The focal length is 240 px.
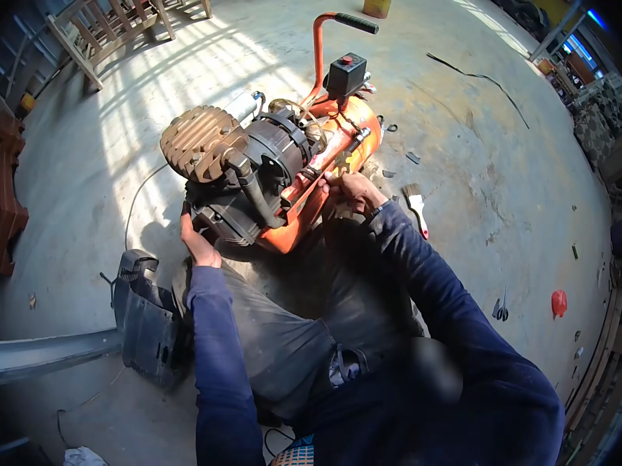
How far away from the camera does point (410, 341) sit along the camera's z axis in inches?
15.76

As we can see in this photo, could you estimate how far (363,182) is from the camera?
0.408 m

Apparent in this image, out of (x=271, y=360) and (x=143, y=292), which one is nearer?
(x=271, y=360)

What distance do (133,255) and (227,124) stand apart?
54.4 centimetres

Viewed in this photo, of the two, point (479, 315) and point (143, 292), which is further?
point (143, 292)

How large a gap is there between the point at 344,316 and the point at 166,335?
0.472m

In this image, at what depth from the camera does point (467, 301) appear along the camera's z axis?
309mm

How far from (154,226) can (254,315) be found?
24.33 inches

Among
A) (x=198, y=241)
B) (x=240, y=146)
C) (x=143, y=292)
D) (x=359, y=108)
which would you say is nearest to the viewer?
(x=240, y=146)

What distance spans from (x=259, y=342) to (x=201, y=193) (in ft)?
0.900

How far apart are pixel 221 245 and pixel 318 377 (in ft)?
1.755

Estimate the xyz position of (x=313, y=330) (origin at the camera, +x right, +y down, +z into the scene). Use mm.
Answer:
(5, 188, 438)

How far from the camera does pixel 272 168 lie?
13.21 inches

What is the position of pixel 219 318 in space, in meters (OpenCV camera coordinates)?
(-0.146, 0.137, 0.349)

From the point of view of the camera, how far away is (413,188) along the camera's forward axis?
811mm

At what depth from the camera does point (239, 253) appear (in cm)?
74.7

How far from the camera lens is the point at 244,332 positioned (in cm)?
38.9

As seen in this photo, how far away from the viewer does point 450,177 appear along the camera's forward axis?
0.860m

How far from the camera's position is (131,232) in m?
0.741

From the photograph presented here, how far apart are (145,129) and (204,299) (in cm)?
95.4

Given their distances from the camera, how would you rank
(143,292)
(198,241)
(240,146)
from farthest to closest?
(143,292)
(198,241)
(240,146)

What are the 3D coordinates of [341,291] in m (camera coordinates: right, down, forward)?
(0.062, 0.117, 0.474)
